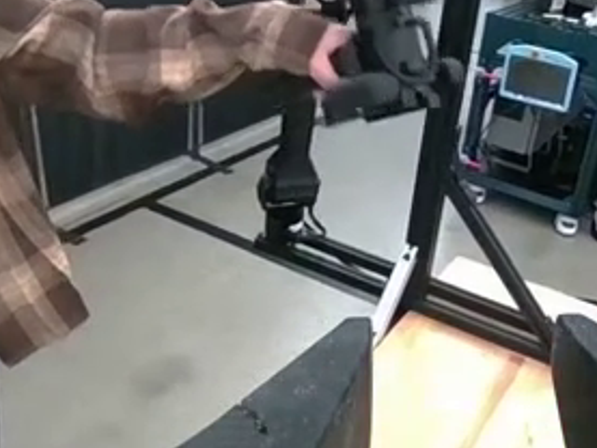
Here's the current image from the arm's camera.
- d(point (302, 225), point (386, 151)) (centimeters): 242
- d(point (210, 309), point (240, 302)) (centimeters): 10
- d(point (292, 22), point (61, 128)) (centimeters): 230
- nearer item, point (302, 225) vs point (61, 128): point (302, 225)
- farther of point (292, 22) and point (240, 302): point (240, 302)
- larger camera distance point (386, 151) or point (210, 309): point (386, 151)
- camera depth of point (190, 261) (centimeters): 254
